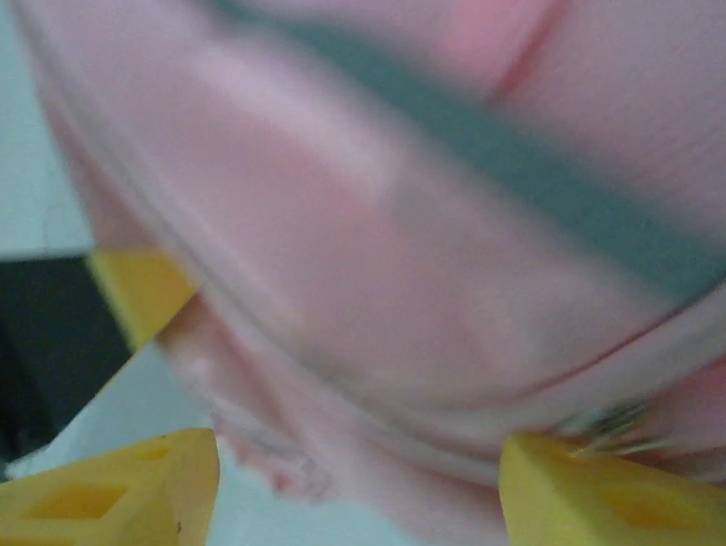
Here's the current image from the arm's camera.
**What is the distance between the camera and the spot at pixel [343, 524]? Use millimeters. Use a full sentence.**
Relative to the camera, the spot at pixel [343, 524] sits at a depth of 220 millimeters.

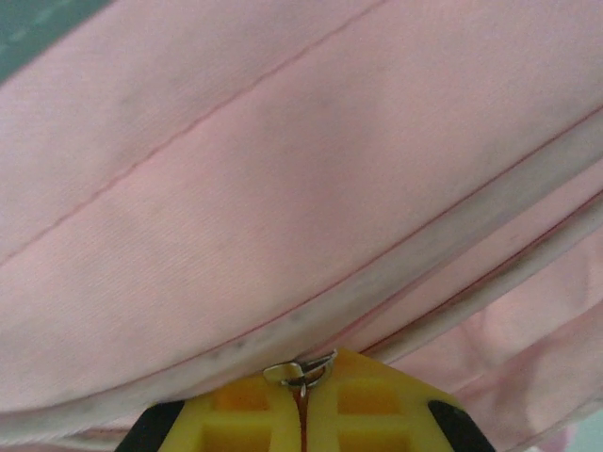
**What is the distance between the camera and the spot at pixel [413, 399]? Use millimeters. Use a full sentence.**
Relative to the camera, the spot at pixel [413, 399] sits at a depth of 64 millimeters.

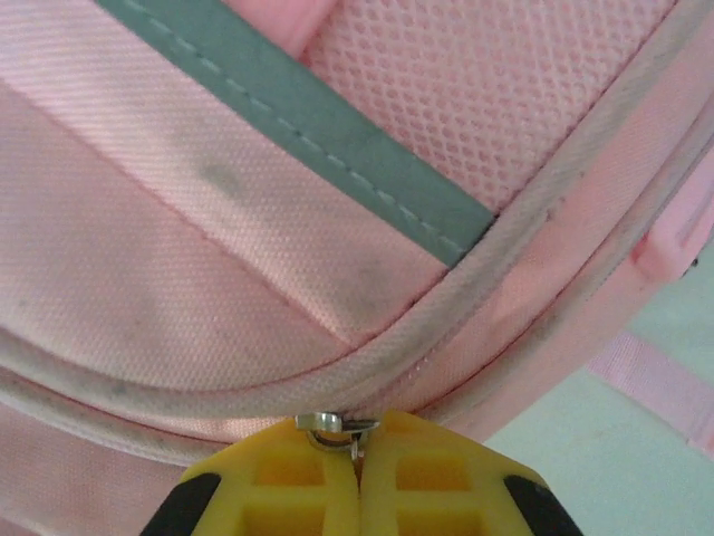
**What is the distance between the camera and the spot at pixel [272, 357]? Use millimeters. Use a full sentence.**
Relative to the camera, the spot at pixel [272, 357] sits at a depth of 73 millimeters.

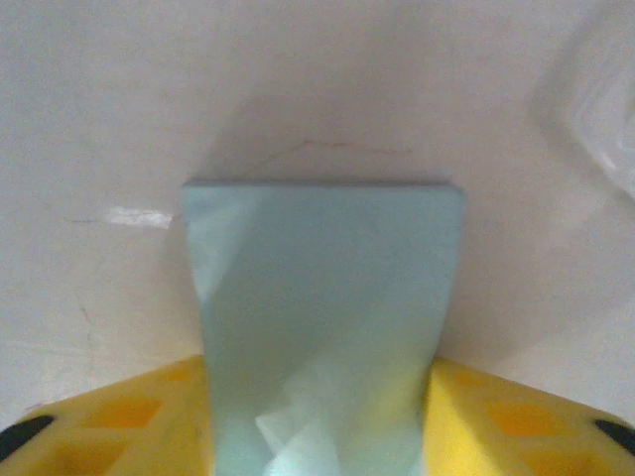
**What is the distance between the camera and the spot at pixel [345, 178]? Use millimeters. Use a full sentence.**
Relative to the camera, the spot at pixel [345, 178] sits at a depth of 71 millimeters.

